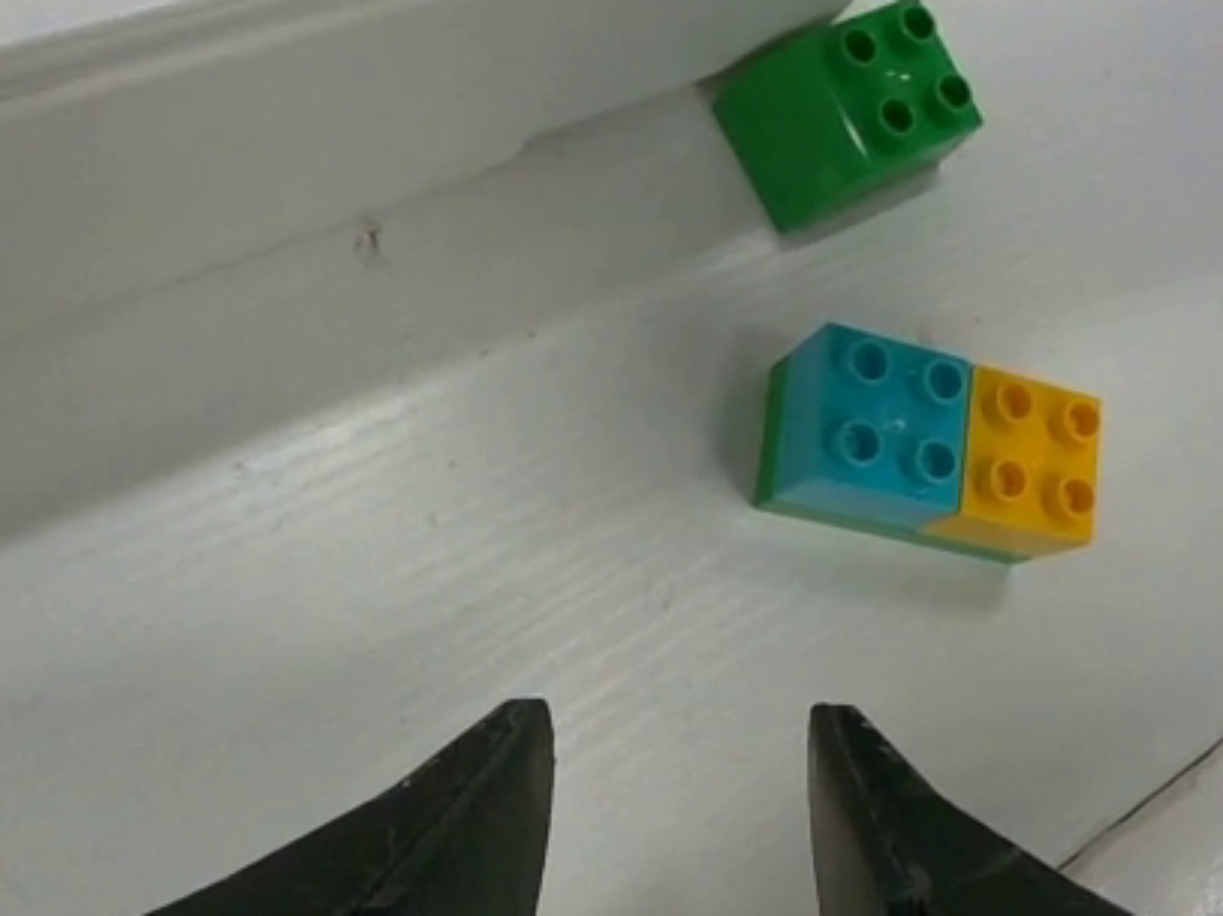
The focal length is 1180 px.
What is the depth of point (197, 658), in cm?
20.3
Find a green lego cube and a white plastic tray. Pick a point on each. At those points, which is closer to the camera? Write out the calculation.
Green lego cube: at (847, 112), depth ~ 24.2 cm
White plastic tray: at (221, 73), depth ~ 14.5 cm
Compare the depths: 14.5 < 24.2
Answer: white plastic tray
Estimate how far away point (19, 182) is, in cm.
14.7
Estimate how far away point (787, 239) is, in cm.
25.5
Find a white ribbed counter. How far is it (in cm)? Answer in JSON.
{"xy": [221, 646], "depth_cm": 20.4}
